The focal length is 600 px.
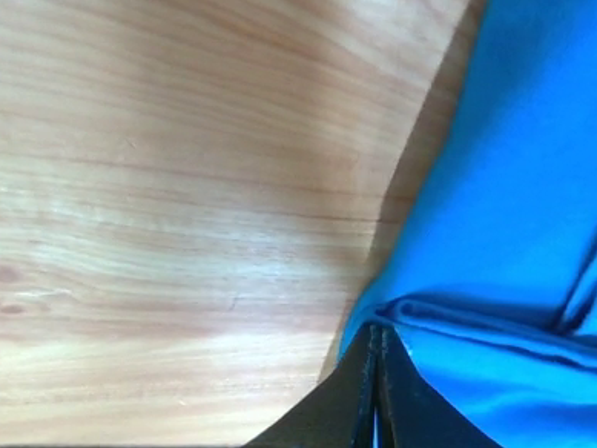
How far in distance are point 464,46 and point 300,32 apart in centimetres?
2.8

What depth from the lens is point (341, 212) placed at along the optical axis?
0.409 feet

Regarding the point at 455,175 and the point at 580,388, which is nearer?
the point at 455,175

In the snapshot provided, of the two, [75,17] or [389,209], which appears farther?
[389,209]

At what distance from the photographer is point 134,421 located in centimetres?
17.3

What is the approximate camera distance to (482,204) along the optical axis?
12.2cm

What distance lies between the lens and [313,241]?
13.0 centimetres

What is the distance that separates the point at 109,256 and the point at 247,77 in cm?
4.8

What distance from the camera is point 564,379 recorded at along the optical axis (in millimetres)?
168

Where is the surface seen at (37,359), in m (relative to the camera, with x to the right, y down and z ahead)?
(-0.060, 0.032, 0.145)

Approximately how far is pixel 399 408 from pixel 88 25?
72mm

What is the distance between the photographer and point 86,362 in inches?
5.86

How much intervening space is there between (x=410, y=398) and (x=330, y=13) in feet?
0.203

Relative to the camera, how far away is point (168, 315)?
14.1 centimetres

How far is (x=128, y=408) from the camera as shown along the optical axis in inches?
6.59

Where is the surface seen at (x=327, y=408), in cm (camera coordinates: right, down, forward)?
(0.4, 2.9, 9.1)

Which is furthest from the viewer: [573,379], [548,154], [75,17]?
[573,379]

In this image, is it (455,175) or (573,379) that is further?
(573,379)

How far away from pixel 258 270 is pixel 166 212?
1.02 inches

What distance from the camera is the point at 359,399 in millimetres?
94

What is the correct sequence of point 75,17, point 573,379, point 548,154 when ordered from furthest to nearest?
point 573,379 > point 548,154 > point 75,17

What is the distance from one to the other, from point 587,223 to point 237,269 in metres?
0.079

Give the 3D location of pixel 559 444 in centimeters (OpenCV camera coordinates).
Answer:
(9.4, 7.9, 20.1)
